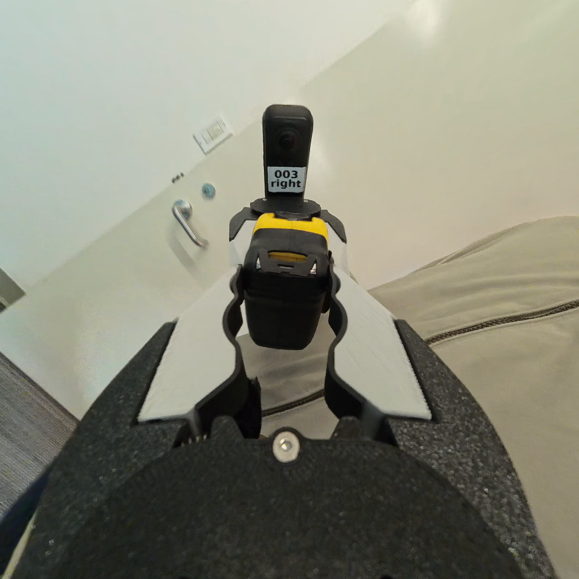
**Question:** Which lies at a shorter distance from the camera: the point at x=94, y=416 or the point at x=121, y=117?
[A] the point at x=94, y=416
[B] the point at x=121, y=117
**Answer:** [A] the point at x=94, y=416

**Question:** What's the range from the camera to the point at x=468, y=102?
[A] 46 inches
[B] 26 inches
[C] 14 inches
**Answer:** [B] 26 inches

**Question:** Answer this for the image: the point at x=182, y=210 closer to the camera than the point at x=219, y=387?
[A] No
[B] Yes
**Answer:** [A] No

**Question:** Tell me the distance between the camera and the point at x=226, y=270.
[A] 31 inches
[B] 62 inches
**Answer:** [A] 31 inches

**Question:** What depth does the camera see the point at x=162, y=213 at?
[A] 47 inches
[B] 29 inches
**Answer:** [B] 29 inches

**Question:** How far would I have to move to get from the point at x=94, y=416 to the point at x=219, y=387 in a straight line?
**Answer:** 1 inch

